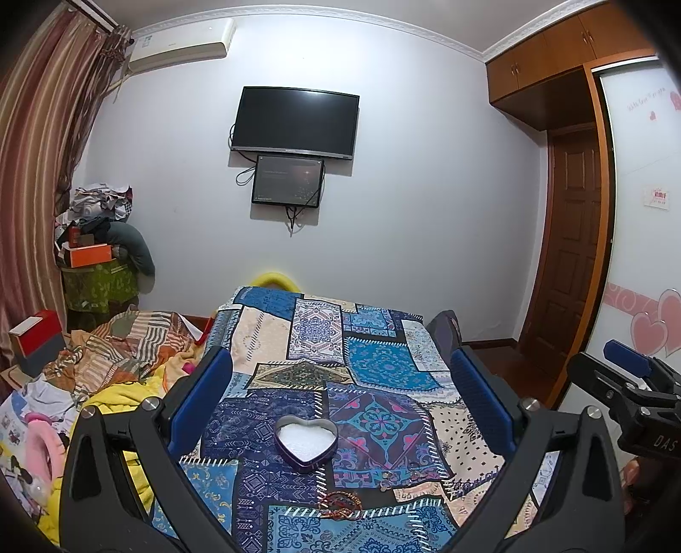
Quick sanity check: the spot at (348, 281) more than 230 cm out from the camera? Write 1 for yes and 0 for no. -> 0
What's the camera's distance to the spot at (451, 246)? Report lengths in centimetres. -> 172.6 cm
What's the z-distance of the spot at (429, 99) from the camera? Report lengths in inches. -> 57.8 in
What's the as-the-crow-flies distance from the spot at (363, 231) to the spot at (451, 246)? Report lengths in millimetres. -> 651 mm
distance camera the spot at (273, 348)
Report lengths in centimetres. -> 72.1 cm
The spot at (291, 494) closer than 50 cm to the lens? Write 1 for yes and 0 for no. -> 1
